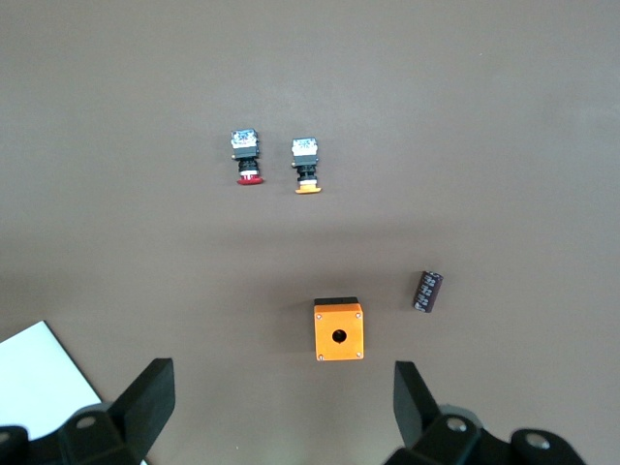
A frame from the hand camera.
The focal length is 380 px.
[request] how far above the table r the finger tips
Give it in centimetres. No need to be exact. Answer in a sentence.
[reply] I'd estimate 44 cm.
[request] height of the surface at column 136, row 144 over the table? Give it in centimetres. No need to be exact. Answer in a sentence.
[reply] Its height is 0 cm.
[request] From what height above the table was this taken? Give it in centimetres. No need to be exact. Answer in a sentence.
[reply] It's 59 cm up.
